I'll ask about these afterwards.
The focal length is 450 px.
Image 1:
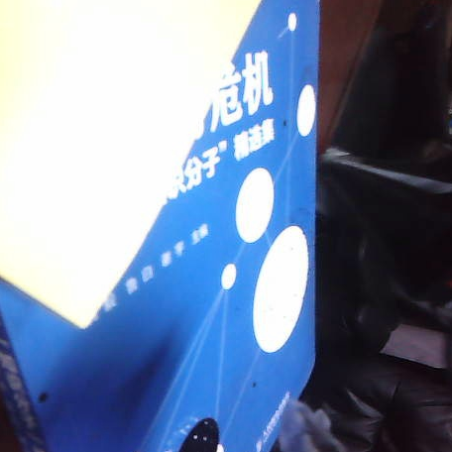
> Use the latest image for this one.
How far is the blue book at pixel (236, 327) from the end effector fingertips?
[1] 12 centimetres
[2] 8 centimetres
2
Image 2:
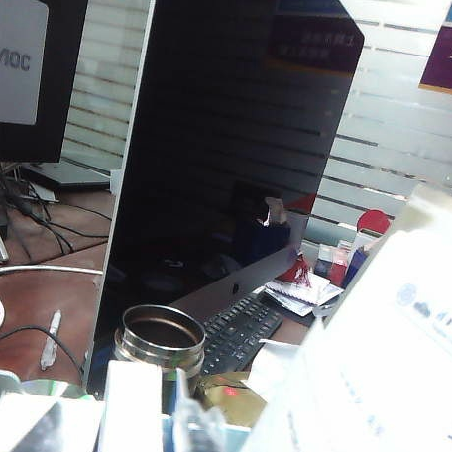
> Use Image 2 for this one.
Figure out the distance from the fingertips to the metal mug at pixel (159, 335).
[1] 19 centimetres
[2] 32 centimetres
2
